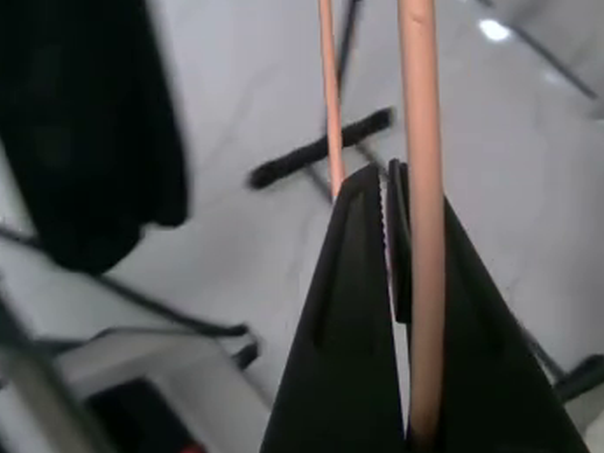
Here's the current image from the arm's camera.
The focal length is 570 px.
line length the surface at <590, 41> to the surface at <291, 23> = 0.80m
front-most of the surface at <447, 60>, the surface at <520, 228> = the surface at <520, 228>
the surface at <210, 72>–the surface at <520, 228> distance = 0.84m
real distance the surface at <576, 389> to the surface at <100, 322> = 0.85m
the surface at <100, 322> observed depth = 1.10m
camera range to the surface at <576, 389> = 0.90m
